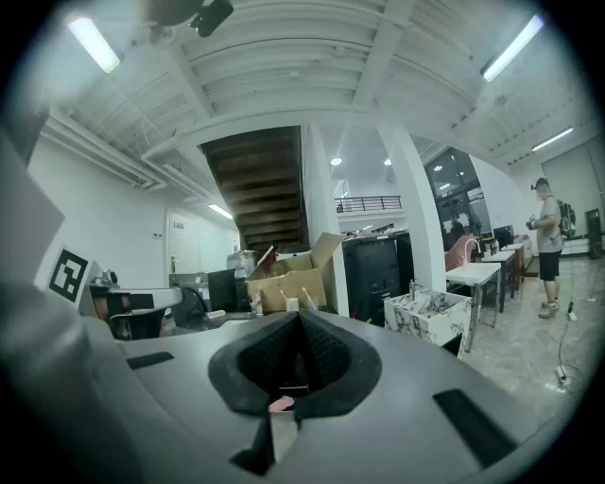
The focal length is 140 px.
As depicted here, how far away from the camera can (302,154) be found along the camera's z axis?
1.947m

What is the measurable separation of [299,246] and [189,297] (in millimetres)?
1429

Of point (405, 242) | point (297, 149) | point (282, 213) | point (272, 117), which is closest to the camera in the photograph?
point (272, 117)

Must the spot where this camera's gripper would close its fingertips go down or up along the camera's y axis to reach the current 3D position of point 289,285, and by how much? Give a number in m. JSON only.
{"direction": "down", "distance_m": 0.266}

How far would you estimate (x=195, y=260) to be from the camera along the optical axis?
2877 mm

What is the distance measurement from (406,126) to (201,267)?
4636 mm

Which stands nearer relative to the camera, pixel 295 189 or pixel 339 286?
pixel 339 286

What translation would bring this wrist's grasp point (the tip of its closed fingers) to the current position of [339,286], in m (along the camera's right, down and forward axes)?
(0.360, 0.372, 1.077)

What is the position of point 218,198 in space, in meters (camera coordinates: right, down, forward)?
(-1.819, -0.888, 2.929)

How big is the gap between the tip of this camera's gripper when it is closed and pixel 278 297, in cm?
93.1

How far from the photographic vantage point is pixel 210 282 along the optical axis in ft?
3.935

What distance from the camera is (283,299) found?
3.122ft

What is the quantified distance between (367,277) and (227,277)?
150.3 cm

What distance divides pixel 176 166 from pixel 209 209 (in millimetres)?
2278

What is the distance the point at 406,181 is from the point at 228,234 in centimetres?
506.1

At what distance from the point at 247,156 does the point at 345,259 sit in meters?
1.863

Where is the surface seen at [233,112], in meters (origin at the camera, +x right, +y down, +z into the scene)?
(-0.662, -1.272, 1.096)

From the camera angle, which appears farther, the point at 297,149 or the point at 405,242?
the point at 297,149

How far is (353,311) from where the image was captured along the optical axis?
1.313 meters

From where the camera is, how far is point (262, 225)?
282.9 centimetres

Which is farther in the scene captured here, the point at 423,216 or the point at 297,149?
the point at 297,149

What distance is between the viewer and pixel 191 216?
2916 millimetres

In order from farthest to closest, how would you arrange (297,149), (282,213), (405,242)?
(282,213)
(297,149)
(405,242)

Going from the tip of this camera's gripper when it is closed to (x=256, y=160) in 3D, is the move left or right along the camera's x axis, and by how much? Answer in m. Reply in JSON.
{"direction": "left", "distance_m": 0.581}

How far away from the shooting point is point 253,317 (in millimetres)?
861

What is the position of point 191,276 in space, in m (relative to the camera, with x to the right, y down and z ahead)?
(-1.058, 0.376, 1.184)

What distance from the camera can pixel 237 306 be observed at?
1.631m
